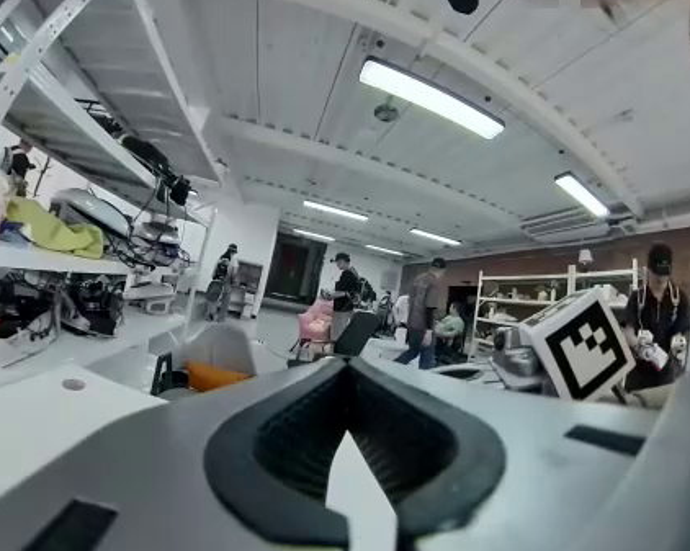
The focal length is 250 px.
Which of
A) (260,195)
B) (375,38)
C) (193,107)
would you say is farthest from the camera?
(260,195)

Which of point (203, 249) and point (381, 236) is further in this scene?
point (381, 236)

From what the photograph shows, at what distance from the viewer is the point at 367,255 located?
5.102 m

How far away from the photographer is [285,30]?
50.17 inches

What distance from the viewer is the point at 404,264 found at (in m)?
5.400

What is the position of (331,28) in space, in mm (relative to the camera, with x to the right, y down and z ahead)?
(-94, -1752, 1239)

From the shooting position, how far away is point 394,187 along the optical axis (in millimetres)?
3672

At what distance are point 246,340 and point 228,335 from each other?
4.31 inches

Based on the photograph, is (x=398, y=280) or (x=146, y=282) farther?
(x=398, y=280)

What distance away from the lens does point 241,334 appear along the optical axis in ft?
4.470

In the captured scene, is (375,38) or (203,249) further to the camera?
(203,249)

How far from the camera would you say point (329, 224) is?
15.567ft

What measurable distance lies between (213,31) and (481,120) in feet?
7.509

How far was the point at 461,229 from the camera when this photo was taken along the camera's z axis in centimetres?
480.1

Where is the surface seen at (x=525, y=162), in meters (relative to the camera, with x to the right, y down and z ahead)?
(2.122, -1.239, 2.303)

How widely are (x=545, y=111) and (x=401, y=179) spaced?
78.86 inches

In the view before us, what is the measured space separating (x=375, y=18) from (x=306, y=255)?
4297 mm

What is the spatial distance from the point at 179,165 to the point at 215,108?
3.381 feet

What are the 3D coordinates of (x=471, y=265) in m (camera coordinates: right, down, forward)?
(2.796, -0.160, 5.139)

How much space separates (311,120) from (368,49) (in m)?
1.163

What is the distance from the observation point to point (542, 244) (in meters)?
3.979

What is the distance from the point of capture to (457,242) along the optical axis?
4.739 metres

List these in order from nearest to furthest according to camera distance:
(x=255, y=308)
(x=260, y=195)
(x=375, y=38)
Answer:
(x=375, y=38), (x=260, y=195), (x=255, y=308)
